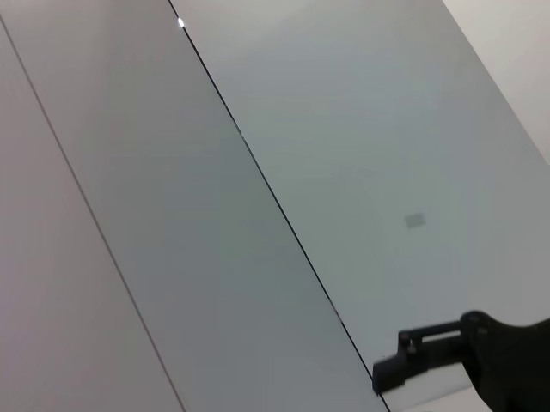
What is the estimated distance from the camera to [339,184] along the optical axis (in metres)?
0.897

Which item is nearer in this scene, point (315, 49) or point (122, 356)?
point (122, 356)

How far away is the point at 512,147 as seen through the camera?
0.815 m

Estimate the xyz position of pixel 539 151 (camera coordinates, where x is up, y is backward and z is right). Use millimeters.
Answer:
(88, -813, 415)

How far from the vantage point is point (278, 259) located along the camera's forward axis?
0.853 m

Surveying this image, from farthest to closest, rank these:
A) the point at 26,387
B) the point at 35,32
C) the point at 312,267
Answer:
the point at 312,267, the point at 35,32, the point at 26,387

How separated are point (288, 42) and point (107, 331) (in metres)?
0.579

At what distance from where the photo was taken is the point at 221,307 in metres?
0.713

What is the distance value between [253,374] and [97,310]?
24.0 cm

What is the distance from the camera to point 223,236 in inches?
30.75

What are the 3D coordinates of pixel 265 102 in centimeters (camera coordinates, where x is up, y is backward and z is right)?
(18.7, -92.5, -0.6)

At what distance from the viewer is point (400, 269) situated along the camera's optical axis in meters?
0.875

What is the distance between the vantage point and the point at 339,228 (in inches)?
35.49

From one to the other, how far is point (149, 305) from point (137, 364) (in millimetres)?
73

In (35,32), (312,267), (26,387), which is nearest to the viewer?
(26,387)

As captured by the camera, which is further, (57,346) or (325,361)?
(325,361)

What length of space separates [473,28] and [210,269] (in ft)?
1.933

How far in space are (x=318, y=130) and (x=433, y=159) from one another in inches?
7.72

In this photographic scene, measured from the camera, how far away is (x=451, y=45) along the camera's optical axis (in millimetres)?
833

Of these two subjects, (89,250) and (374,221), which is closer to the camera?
(89,250)

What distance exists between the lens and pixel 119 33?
2.603 feet

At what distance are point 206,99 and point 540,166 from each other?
540mm

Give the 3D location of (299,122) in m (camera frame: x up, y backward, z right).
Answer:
(0.150, -0.910, 0.053)
